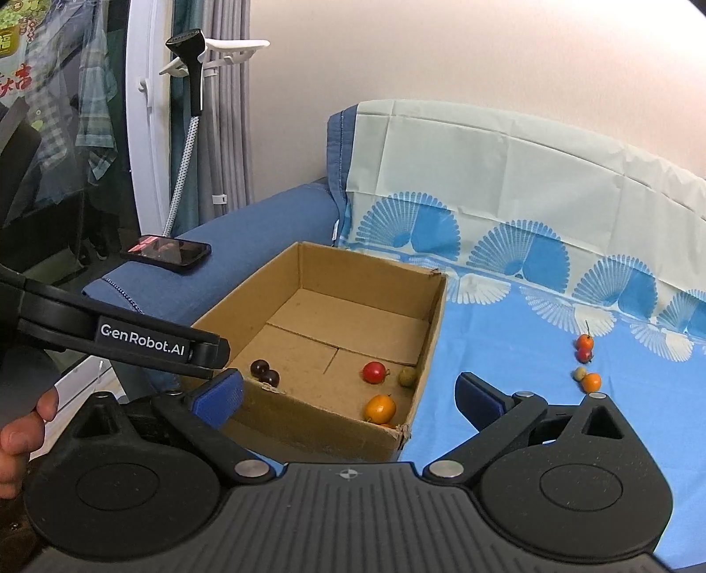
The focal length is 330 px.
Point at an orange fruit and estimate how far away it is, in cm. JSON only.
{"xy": [381, 408], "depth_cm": 37.6}
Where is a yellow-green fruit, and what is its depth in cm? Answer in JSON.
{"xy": [408, 374], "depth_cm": 44.5}
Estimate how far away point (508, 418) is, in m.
0.075
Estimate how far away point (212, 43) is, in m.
0.606
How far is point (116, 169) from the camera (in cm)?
111.9
